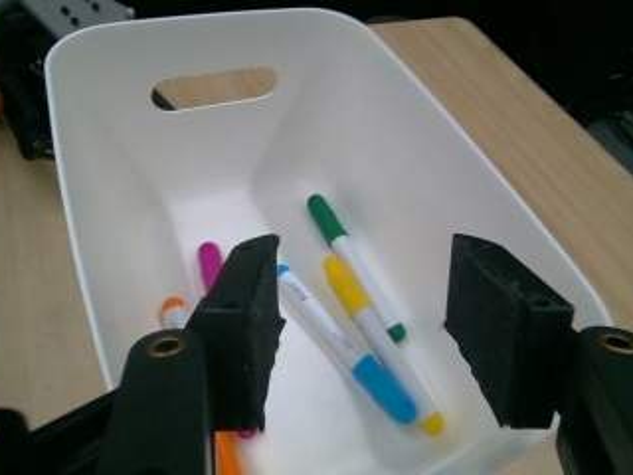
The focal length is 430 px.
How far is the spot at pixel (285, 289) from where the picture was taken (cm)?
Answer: 29.9 cm
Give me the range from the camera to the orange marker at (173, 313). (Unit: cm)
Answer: 27.5 cm
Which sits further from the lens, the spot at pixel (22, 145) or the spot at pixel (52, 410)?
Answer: The spot at pixel (22, 145)
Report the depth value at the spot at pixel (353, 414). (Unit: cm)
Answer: 27.4 cm
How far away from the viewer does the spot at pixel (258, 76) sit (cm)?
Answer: 45.9 cm
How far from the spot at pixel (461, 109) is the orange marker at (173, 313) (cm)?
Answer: 38.1 cm
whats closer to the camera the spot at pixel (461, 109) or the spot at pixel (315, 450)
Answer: The spot at pixel (315, 450)
